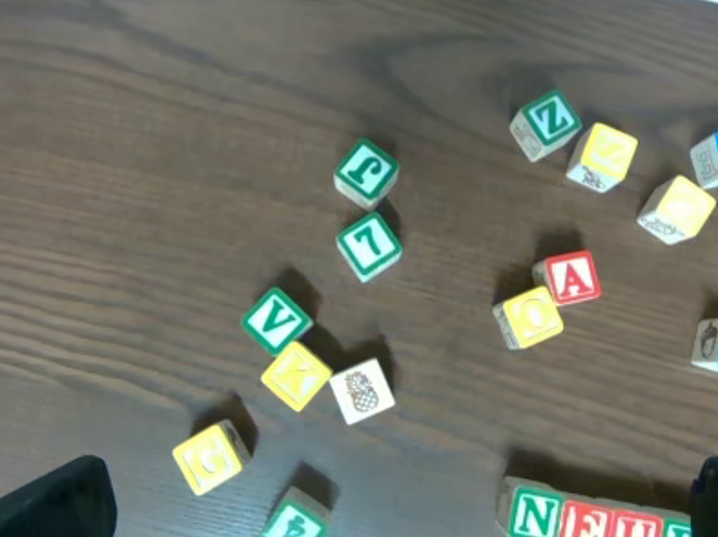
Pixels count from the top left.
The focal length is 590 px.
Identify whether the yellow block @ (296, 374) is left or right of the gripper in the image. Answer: left
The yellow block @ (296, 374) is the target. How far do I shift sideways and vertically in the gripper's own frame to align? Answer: 2.3 inches to the left / 5.0 inches down
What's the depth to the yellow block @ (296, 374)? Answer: approx. 13.5 inches
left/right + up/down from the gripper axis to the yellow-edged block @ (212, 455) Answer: 4.1 inches to the left / 6.4 inches down
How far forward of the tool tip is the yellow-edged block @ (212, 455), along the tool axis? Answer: approx. 7.3 inches
